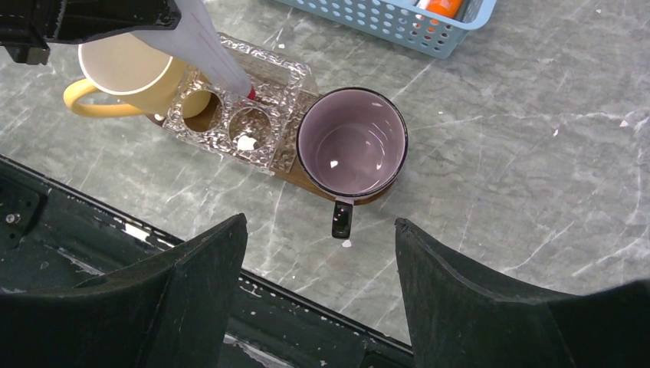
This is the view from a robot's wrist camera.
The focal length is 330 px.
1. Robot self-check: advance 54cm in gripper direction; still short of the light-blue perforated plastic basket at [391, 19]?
nope
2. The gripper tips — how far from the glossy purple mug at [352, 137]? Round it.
20cm
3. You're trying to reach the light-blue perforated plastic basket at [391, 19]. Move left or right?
right
